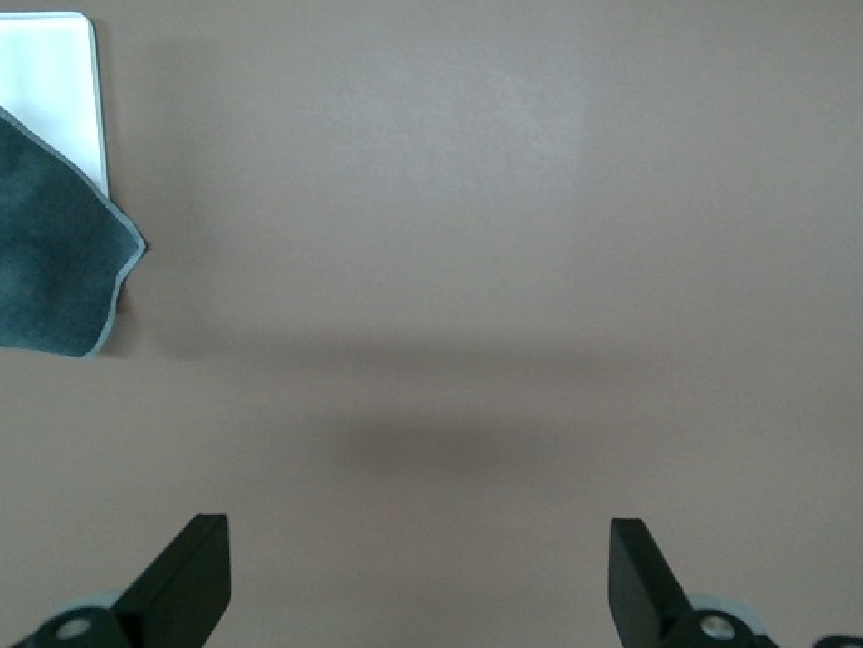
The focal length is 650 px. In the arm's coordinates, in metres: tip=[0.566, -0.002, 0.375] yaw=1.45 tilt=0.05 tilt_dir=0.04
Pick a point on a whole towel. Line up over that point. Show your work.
Whole towel: at (32, 251)
Where the gripper would land: (447, 298)
Error right in the image ≈ -0.281 m
Error up in the image ≈ 0.051 m
Image right, in the arm's axes = (cos(yaw), sin(yaw)) = (cos(1.45), sin(1.45)) = (0.121, 0.993)
Image up, in the arm's axes = (-sin(yaw), cos(yaw)) = (-0.993, 0.121)
Move = error right × image right + error up × image up = -0.281 × (0.121, 0.993) + 0.051 × (-0.993, 0.121) = (-0.085, -0.273) m
New position = tip + move = (0.566, -0.002) + (-0.085, -0.273) = (0.481, -0.275) m
Distance to move = √((-0.085)² + (-0.273)²) = 0.286 m
Lined up before moving (within 0.02 m)? 0.286 ≥ 0.02, so no
